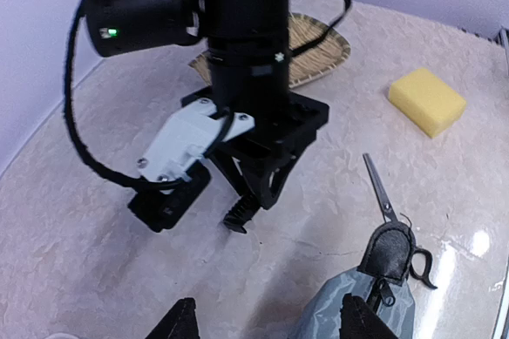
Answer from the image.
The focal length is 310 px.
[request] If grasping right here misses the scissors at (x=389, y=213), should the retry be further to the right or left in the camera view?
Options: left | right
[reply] right
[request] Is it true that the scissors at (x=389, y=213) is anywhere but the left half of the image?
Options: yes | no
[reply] yes
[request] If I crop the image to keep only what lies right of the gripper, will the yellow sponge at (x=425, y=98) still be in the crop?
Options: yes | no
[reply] yes
